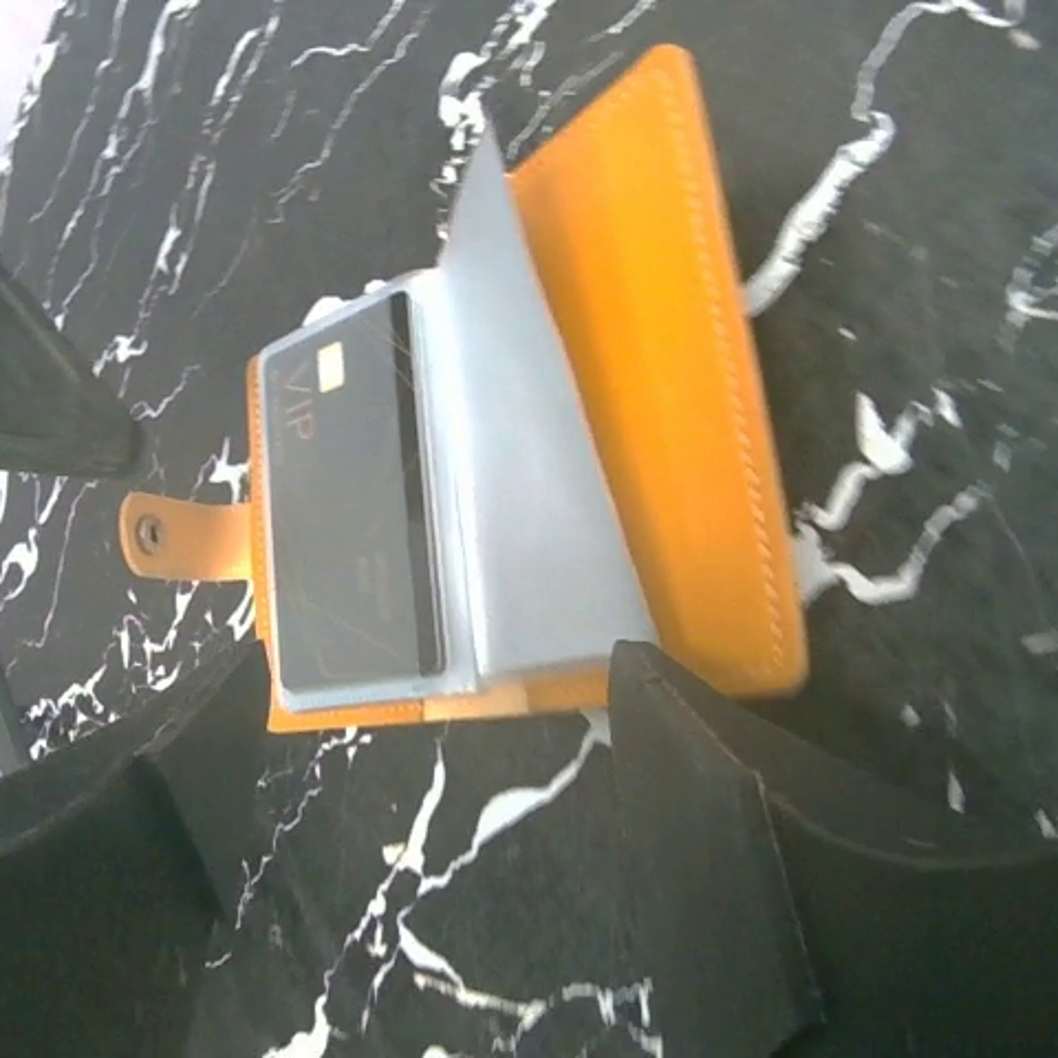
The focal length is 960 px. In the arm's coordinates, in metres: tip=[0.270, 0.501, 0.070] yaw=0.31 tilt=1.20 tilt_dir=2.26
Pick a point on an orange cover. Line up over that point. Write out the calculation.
Orange cover: at (660, 329)
Spot straight below the gripper: (564, 666)
Gap right in the image ≈ 0.028 m
Gap up in the image ≈ 0.054 m
Image right, in the arm's axes = (cos(yaw), sin(yaw)) = (cos(0.31), sin(0.31)) = (0.952, 0.305)
Image up, in the arm's axes = (-sin(yaw), cos(yaw)) = (-0.305, 0.952)
Move = gap right * image right + gap up * image up = 0.028 * (0.952, 0.305) + 0.054 * (-0.305, 0.952) = (0.010, 0.060) m
New position = tip + move = (0.270, 0.501) + (0.010, 0.060) = (0.280, 0.561) m
Distance to move = sqrt(0.010^2 + 0.060^2) = 0.061 m
Already lined up (within 0.02 m)? 0.061 >= 0.02, so no
